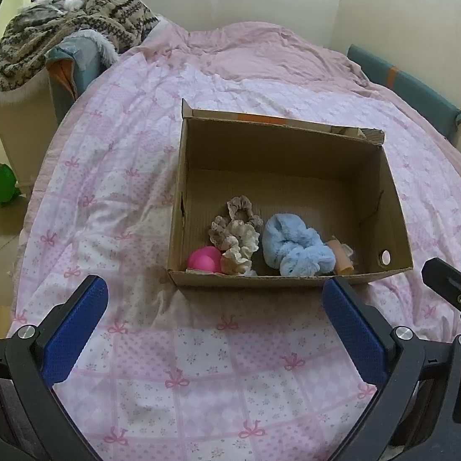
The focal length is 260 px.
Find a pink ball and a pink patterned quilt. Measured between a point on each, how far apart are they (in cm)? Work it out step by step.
Pink ball: pixel (203, 259), depth ≈ 29.1 cm
Pink patterned quilt: pixel (201, 369), depth ≈ 22.6 cm
Difference in the image plane ≈ 10.7 cm
Depth difference = 29.1 - 22.6 = 6.5 cm
Total distance = √(difference in the image plane² + depth difference²) = √(10.7² + 6.5²) = 12.5 cm
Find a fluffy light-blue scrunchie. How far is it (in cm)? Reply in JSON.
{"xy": [296, 245], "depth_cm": 29.7}
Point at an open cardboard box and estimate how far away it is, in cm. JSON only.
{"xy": [392, 210], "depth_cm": 28.6}
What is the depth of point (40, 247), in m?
0.29
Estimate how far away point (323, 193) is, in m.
0.39
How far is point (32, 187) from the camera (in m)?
0.88
